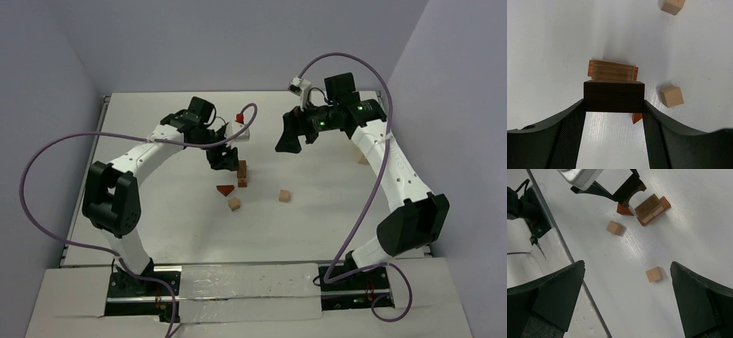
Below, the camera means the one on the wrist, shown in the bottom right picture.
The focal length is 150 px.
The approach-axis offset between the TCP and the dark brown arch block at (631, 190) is 7.0in.
